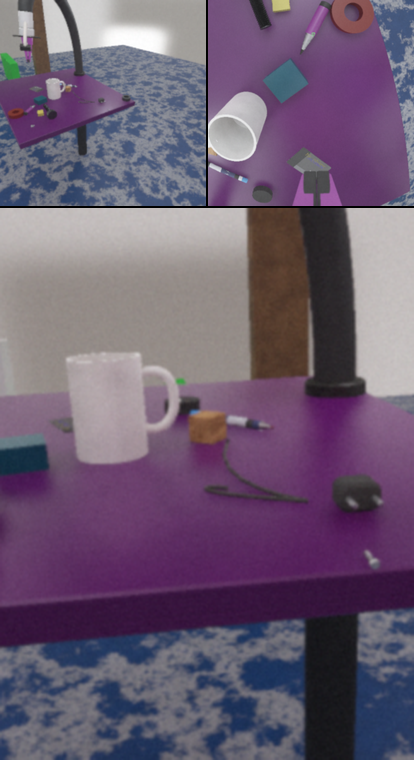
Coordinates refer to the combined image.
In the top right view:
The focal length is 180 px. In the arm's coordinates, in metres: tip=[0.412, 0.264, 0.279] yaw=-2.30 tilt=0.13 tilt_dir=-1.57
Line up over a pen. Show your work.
Pen: pixel (223, 170)
Spot straight below the gripper: (302, 85)
Error right in the picture ≈ -0.191 m
Error up in the picture ≈ -0.189 m
Picture right, in the arm's axes = (cos(yaw), sin(yaw)) = (cos(-2.30), sin(-2.30)) = (-0.666, -0.746)
Picture up, in the arm's axes = (-sin(yaw), cos(yaw)) = (0.746, -0.666)
Move = error right × picture right + error up × picture up = -0.191 × (-0.666, -0.746) + (-0.189) × (0.746, -0.666) = (-0.014, 0.268) m
Target = tip + move = (0.412, 0.264) + (-0.014, 0.268) = (0.398, 0.532) m
Distance to move = √((-0.014)² + 0.268²) = 0.268 m
Lined up before the move (within 0.02 m)? 0.268 ≥ 0.02, so no
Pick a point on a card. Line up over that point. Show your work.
Card: pixel (307, 162)
Spot straight below the gripper: (302, 85)
Error right in the picture ≈ 0.004 m
Error up in the picture ≈ -0.174 m
Picture right, in the arm's axes = (cos(yaw), sin(yaw)) = (cos(-2.30), sin(-2.30)) = (-0.666, -0.746)
Picture up, in the arm's axes = (-sin(yaw), cos(yaw)) = (0.746, -0.666)
Move = error right × picture right + error up × picture up = 0.004 × (-0.666, -0.746) + (-0.174) × (0.746, -0.666) = (-0.132, 0.113) m
Target = tip + move = (0.412, 0.264) + (-0.132, 0.113) = (0.280, 0.377) m
Distance to move = √((-0.132)² + 0.113²) = 0.174 m
Lined up before the move (within 0.02 m)? 0.174 ≥ 0.02, so no
